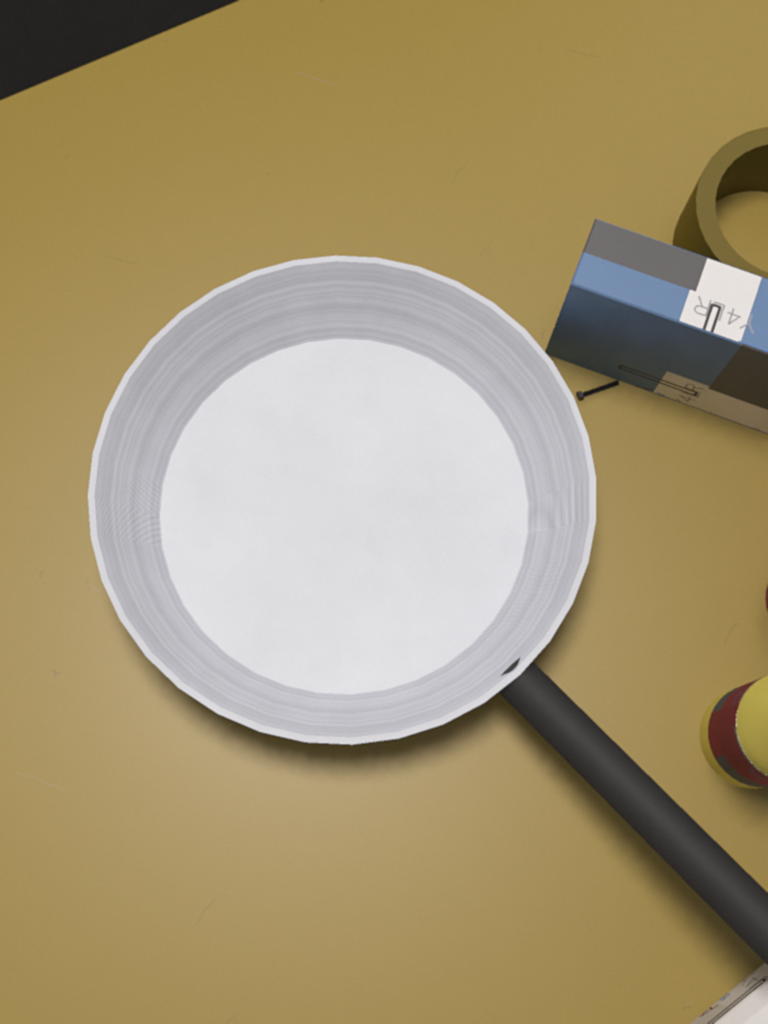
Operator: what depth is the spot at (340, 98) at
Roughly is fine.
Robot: 67 cm
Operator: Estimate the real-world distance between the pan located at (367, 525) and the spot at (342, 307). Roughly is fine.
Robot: 11 cm
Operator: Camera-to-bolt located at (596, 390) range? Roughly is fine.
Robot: 63 cm
